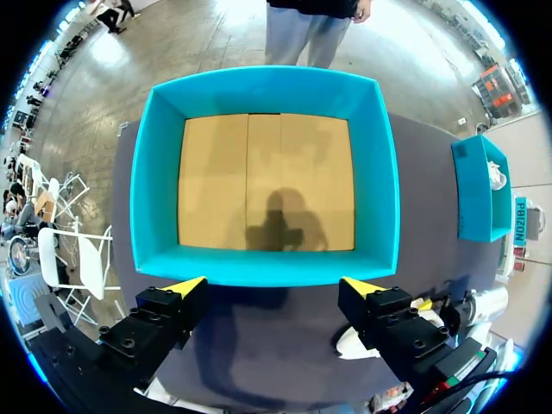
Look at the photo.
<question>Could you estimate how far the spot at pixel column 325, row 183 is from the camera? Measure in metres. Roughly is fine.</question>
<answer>approx. 0.34 m</answer>
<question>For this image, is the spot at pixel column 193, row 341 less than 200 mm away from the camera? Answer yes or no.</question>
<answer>no</answer>
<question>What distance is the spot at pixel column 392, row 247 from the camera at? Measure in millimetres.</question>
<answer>approx. 208 mm</answer>
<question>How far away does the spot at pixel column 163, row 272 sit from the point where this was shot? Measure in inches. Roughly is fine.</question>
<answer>approx. 8 in</answer>
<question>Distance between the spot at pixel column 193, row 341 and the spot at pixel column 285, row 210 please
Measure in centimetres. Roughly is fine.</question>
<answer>approx. 40 cm</answer>
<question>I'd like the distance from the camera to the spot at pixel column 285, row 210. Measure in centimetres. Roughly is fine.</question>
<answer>approx. 34 cm</answer>
